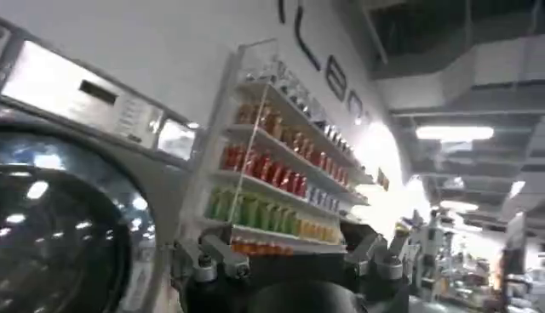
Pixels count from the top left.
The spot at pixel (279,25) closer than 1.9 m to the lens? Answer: no
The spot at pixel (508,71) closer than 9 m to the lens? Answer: yes
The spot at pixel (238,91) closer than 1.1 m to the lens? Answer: no
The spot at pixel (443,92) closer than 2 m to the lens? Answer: no
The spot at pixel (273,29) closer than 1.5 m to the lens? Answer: no
